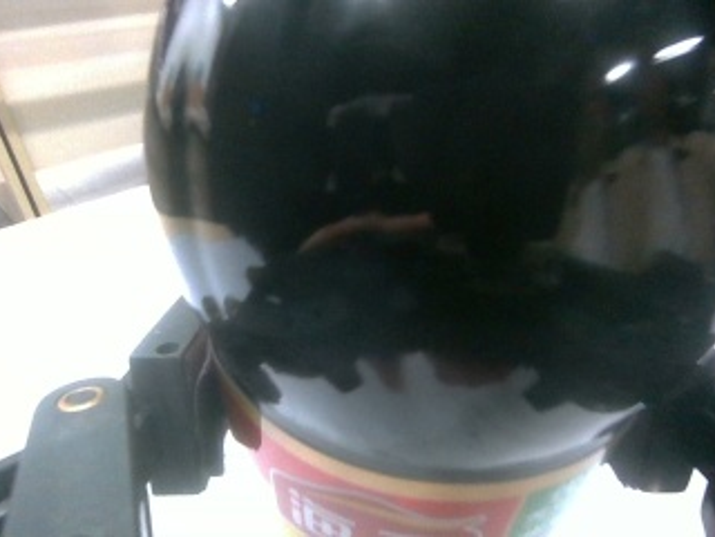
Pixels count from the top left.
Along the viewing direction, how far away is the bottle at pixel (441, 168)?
I'd say 46 mm.
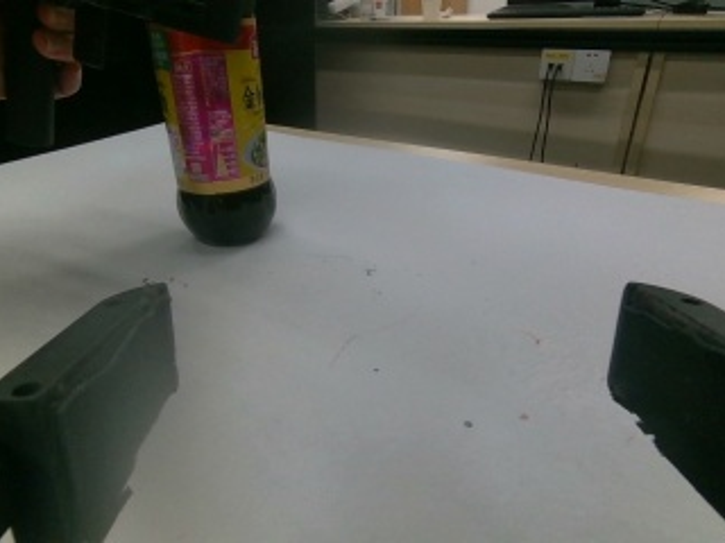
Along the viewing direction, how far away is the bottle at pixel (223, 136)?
I'd say 280 mm.
